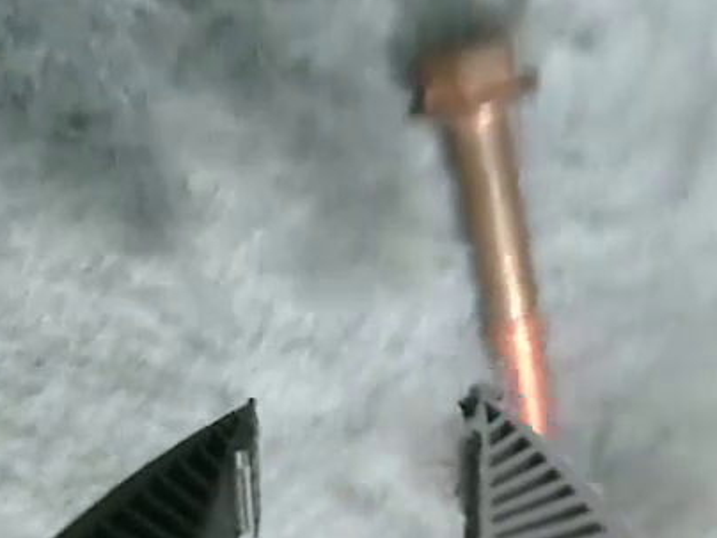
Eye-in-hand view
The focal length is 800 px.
(1) I want the one farther from the camera, the surface at (x=542, y=519) or the surface at (x=453, y=2).
Solution: The surface at (x=453, y=2).
(2) In this picture, how far from the camera is the copper bolt @ (x=490, y=226)? In millimeters, please.
Solution: About 141 mm.
(3) How far is the copper bolt @ (x=490, y=226) from the surface at (x=387, y=302)? In millimeters, please.
Solution: About 24 mm.
(4) The surface at (x=387, y=302) — depth? In millimeters, please.
Solution: About 151 mm.
(5) Looking at this photo, what's the depth of the surface at (x=606, y=432)? In millimeters, please.
Solution: About 164 mm.
(6) Give me the depth of the surface at (x=387, y=150). In millimeters, please.
Solution: About 144 mm.
(7) Depth of the surface at (x=196, y=107) from the viewer? In millimeters, please.
Solution: About 138 mm.
(8) distance camera the surface at (x=181, y=82)
In millimeters, please.
Solution: About 137 mm.
